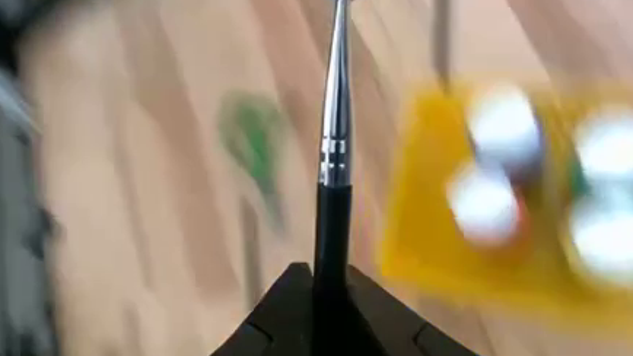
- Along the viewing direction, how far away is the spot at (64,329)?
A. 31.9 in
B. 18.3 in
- B
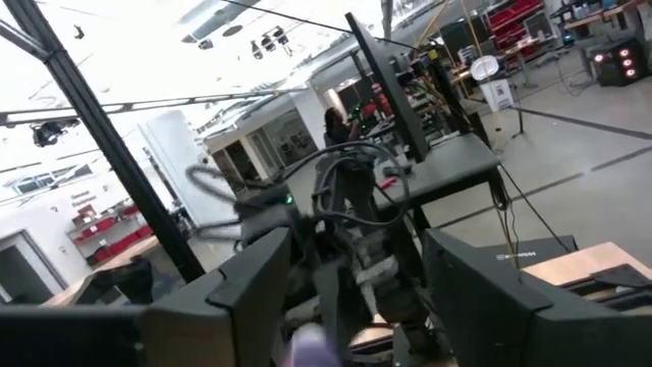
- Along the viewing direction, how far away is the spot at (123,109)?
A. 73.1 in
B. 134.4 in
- B
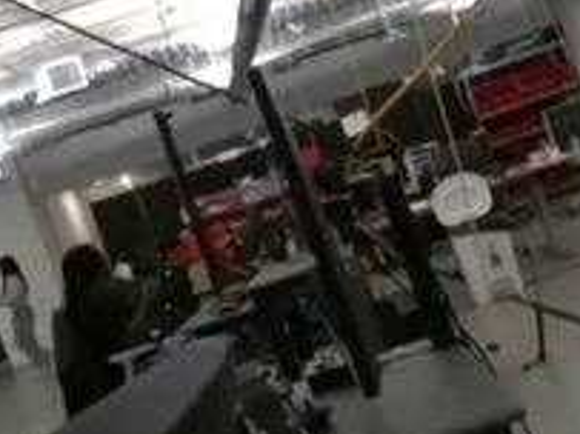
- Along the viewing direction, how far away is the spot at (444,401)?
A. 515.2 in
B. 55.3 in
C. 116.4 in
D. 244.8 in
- B
